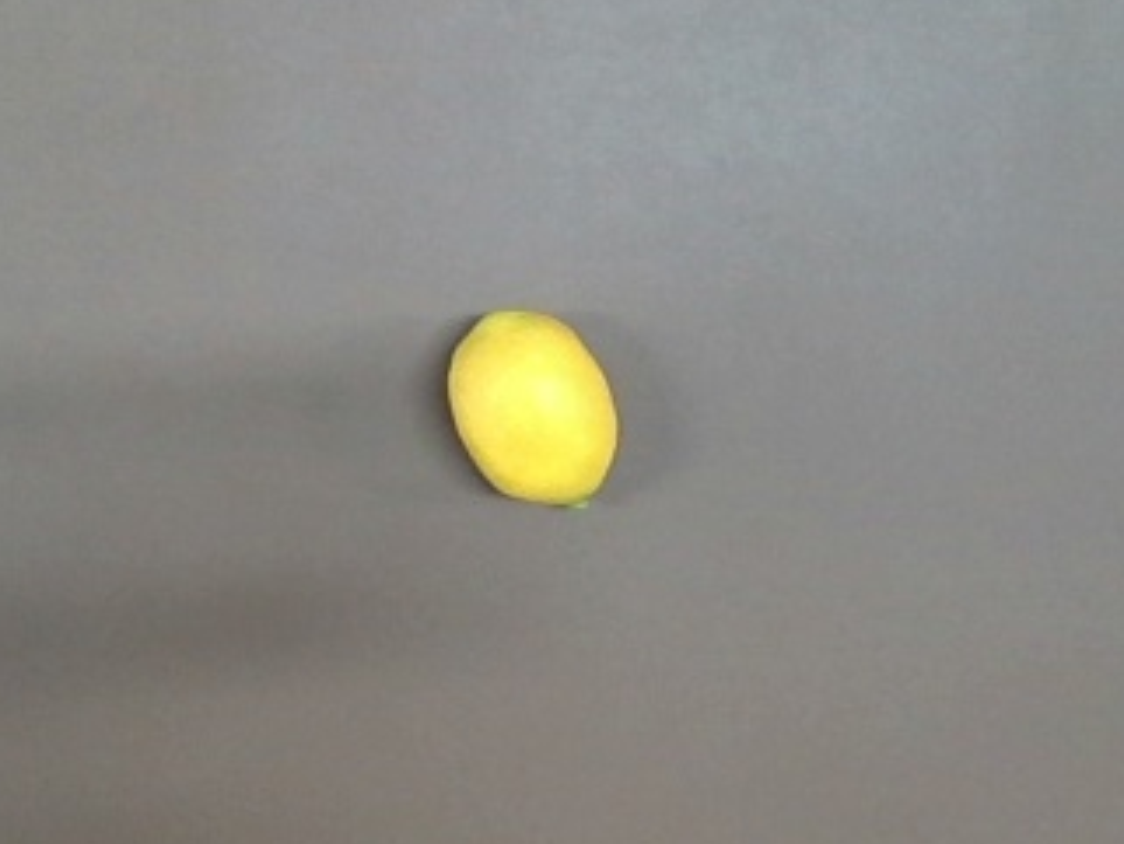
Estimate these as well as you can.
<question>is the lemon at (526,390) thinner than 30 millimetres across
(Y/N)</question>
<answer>N.</answer>
